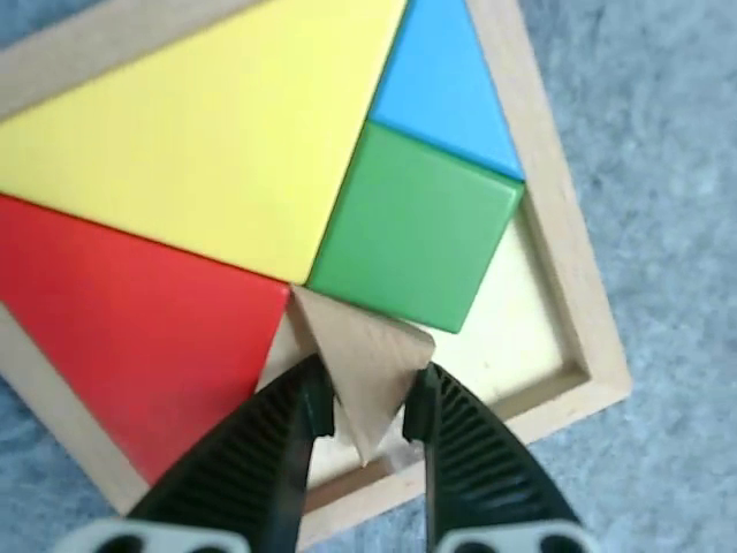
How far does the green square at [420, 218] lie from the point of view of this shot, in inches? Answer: ~4.2 inches
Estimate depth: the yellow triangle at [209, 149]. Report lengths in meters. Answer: ~0.097 meters
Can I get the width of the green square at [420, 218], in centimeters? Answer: ~3.5 centimeters
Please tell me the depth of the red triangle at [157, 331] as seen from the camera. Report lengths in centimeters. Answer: ~10.7 centimeters
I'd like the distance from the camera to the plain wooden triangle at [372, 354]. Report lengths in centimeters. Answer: ~11.5 centimeters
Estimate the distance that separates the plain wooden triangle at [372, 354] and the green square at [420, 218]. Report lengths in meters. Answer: ~0.032 meters
